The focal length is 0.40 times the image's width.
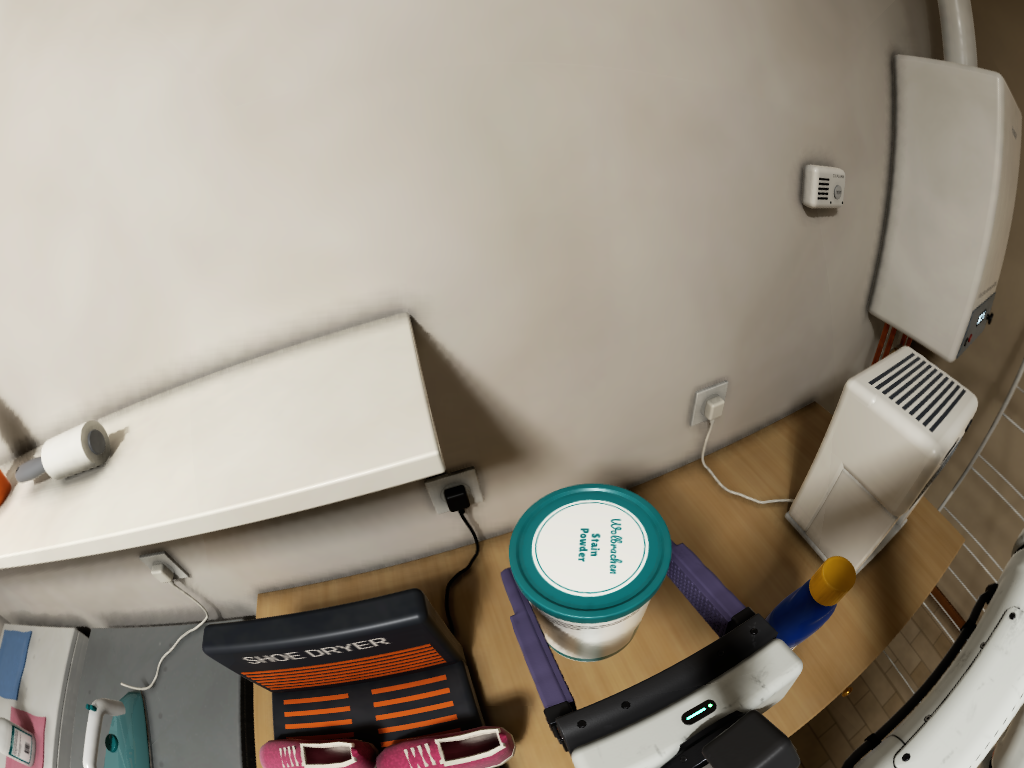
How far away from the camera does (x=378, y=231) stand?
1.374 feet

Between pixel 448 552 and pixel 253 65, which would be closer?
pixel 253 65

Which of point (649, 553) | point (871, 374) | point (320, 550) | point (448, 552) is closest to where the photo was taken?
point (649, 553)

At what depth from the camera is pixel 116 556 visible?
509mm

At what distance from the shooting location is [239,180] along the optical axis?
1.097 ft

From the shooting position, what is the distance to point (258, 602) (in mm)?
644

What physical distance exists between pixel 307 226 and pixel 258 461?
0.851 feet

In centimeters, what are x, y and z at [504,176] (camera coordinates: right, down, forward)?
(-0.9, -23.7, 42.8)

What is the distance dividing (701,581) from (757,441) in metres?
0.769

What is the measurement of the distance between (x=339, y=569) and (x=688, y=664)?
70.6 centimetres

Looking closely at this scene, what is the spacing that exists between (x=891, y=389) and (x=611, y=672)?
0.607 m

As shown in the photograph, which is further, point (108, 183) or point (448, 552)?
point (448, 552)

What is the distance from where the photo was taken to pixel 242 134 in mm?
309

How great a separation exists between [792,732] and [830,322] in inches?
33.98

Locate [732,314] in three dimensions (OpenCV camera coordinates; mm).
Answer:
(391, -123, 649)

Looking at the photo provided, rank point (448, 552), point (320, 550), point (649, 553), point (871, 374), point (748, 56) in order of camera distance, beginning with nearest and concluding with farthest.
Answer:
1. point (649, 553)
2. point (748, 56)
3. point (871, 374)
4. point (320, 550)
5. point (448, 552)

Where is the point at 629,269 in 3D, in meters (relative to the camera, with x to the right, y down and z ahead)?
(0.164, -0.160, 0.541)

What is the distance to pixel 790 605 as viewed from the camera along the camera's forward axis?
1.197 feet

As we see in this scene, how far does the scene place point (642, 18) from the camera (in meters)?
0.350

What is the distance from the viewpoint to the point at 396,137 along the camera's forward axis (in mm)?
370

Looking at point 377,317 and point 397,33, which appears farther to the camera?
point 377,317

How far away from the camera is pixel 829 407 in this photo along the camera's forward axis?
98.7 cm

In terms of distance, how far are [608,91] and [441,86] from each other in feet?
0.659
